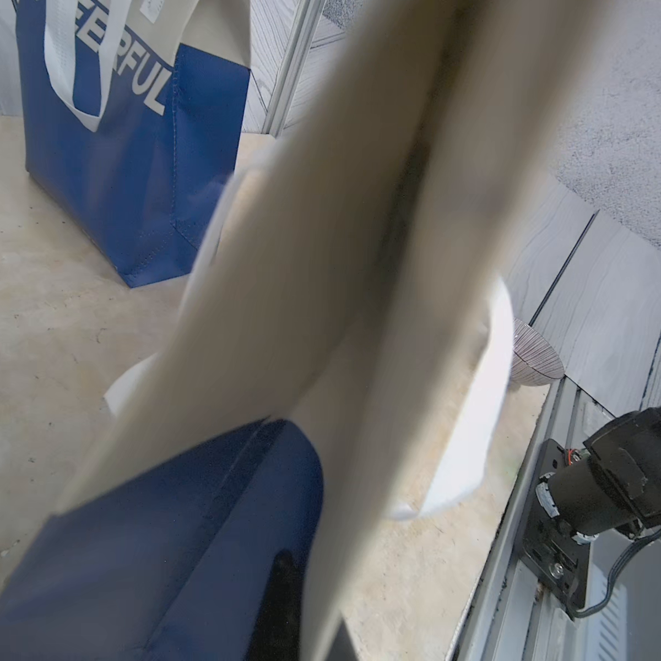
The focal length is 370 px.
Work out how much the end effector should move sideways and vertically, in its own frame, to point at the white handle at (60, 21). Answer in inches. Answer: left: 6.6, up: 6.5
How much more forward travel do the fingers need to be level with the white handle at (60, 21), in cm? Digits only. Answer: 28.1
